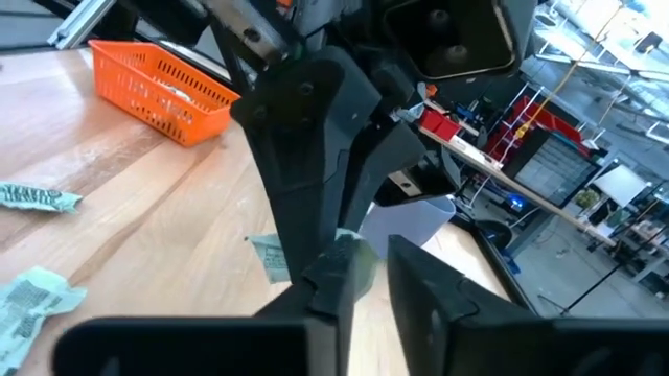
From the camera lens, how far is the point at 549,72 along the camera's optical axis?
14.736ft

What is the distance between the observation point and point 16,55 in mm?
372

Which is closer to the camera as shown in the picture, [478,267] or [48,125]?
[48,125]

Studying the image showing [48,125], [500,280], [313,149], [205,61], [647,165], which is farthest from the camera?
[647,165]

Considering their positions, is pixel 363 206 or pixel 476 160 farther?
pixel 476 160

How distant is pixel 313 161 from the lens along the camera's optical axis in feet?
0.408

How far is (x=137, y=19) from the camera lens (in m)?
0.531

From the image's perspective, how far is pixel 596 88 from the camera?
446.3cm

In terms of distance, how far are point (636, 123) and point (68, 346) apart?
6032mm

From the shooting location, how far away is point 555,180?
7.650ft

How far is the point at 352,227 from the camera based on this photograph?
0.448 feet

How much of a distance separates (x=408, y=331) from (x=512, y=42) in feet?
0.387

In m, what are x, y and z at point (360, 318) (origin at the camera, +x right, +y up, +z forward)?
(0.022, -0.119, 0.315)

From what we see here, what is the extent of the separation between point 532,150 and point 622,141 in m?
3.442

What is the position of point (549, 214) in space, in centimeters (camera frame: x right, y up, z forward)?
(173.8, -20.0, 274.6)

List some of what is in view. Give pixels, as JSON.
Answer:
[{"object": "orange basket", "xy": [162, 84]}]

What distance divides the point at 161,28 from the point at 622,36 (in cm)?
545.1

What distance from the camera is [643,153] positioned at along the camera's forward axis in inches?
177.71
